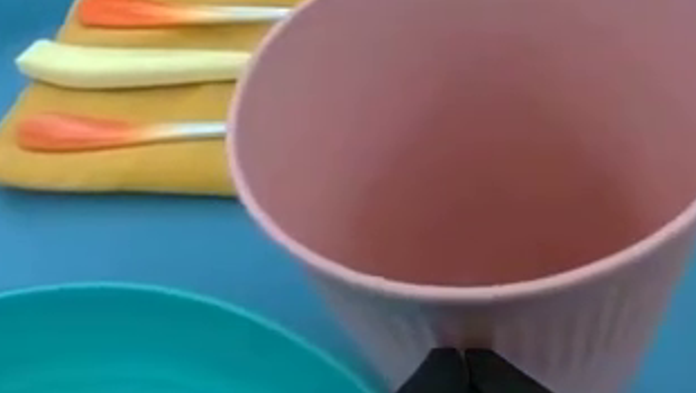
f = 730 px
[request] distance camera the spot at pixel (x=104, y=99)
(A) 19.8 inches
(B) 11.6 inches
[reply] B
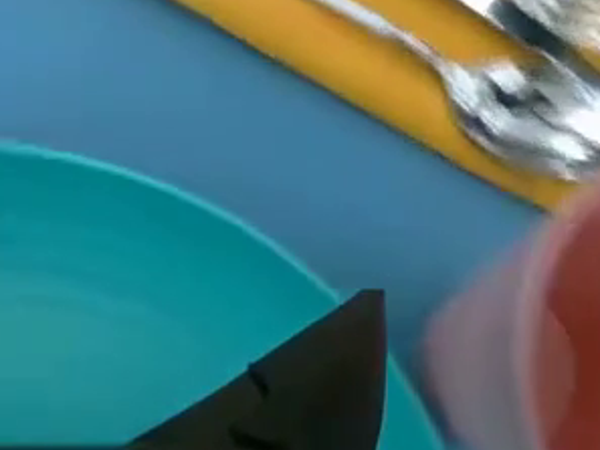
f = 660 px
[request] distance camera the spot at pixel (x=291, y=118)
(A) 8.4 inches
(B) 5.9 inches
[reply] A
